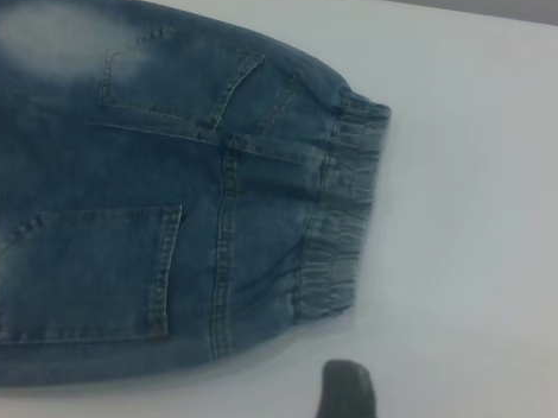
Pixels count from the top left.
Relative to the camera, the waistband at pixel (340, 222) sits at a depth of 51.4 cm.
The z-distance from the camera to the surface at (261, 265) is 48.8 cm.
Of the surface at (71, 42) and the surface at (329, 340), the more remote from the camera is the surface at (71, 42).
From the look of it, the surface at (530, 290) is 48.6 cm from the camera.
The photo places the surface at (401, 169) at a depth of 55.4 cm.
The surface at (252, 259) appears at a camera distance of 49.0 cm.
